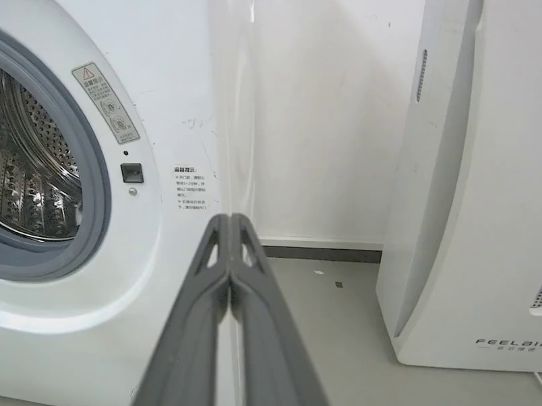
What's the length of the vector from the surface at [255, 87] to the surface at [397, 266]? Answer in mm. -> 495mm
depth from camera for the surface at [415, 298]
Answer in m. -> 0.647m
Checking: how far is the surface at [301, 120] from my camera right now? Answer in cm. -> 81.5cm
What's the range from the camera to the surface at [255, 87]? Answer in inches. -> 30.8in
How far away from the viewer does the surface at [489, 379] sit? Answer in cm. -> 68.8cm
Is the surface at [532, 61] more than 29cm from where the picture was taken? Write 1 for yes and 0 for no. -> 1
